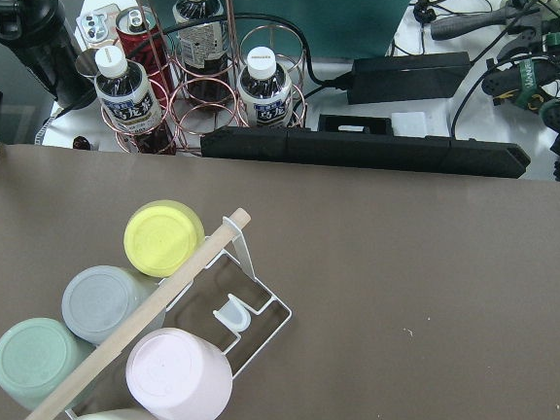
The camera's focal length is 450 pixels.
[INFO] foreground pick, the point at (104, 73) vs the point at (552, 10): The point at (104, 73).
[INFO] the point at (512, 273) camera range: 511mm.
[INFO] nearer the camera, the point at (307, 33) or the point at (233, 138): The point at (233, 138).
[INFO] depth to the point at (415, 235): 527mm.
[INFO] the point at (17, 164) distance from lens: 556mm.
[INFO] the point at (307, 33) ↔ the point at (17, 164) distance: 430mm.
